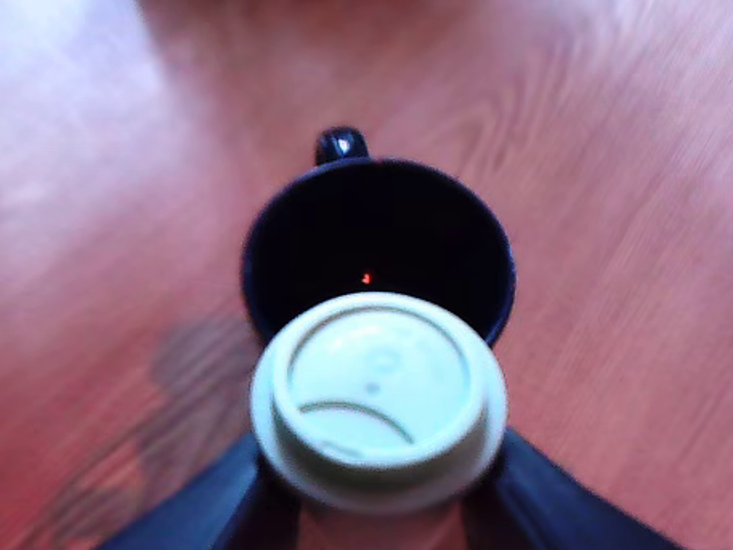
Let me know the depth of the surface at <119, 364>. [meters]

About 0.299 m.

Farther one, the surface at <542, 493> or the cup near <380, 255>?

The cup near <380, 255>.

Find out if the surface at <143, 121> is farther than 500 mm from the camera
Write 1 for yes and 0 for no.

0

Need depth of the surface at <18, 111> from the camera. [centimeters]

About 36.5 cm.

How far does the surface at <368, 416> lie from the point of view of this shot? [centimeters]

About 9.6 cm.

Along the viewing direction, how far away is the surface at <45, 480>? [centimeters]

About 27.5 cm.

